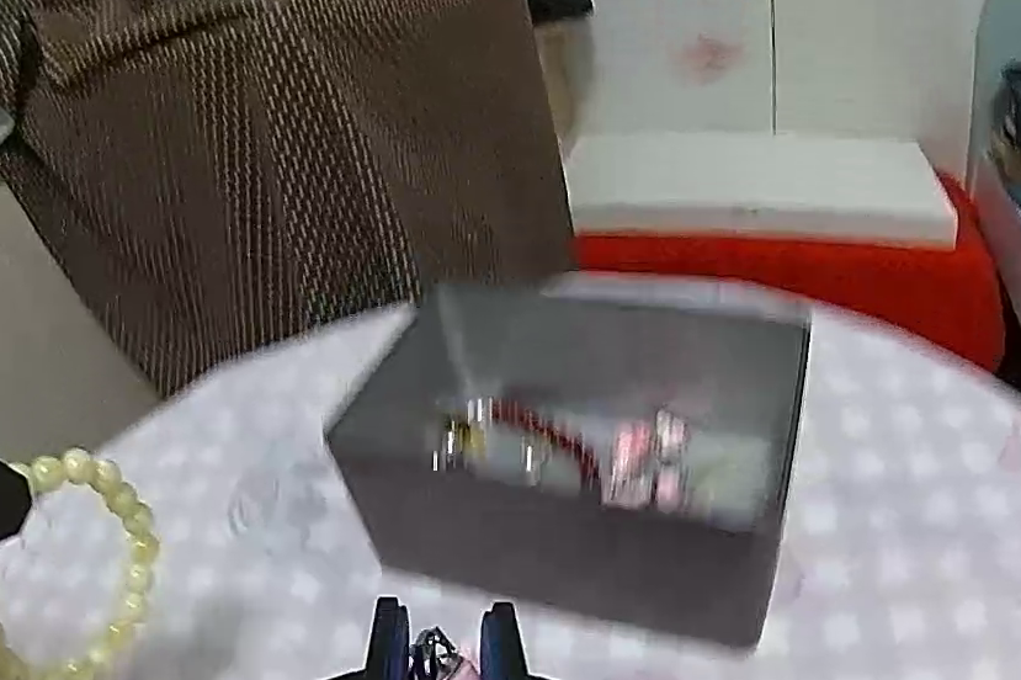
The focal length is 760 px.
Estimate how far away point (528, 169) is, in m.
0.936
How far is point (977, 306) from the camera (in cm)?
90.8
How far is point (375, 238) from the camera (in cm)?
67.9
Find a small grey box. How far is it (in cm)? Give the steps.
Pixel: (588, 359)
Endpoints: (535, 602), (582, 298)
Size in pixels = √((582 − 535)² + (602 − 298)²) = 308 px
Physical size ≈ 11.0 cm
Depth = focal length × physical size / size in pixels = 760 × 11.0 / 308 = 27.1 cm
